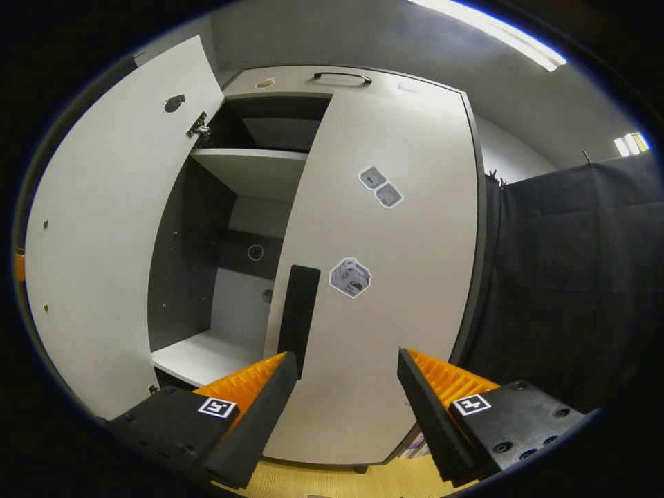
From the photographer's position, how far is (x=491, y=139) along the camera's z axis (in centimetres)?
108.7

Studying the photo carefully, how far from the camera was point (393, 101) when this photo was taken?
287 millimetres

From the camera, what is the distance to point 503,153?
1066mm

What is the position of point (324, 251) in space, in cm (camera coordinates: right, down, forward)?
(-0.8, 0.3, 25.1)

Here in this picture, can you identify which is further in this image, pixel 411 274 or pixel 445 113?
pixel 445 113

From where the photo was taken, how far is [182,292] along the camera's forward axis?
1.274 ft

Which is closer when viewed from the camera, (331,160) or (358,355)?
(358,355)

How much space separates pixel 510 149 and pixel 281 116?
1.692 metres

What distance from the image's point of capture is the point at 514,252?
80.3 centimetres

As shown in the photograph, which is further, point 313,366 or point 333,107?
point 333,107

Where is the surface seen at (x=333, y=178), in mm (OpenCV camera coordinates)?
(2, -100, 264)

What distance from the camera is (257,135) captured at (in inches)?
19.48

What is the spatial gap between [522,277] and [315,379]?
1.013m

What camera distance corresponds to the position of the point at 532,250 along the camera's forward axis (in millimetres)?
705

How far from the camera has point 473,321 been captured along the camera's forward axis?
0.867 m

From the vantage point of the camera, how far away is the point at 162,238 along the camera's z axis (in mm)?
305

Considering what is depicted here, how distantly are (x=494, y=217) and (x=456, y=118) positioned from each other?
0.938 m

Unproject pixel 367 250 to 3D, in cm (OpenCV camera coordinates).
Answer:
(4.1, 0.1, 25.1)

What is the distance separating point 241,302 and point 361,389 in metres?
0.392

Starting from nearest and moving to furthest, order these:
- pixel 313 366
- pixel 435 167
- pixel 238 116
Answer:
pixel 313 366, pixel 435 167, pixel 238 116

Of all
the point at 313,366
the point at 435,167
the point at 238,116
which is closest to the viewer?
the point at 313,366

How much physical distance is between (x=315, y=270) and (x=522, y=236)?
109.9 centimetres

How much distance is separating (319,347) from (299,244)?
0.140 meters
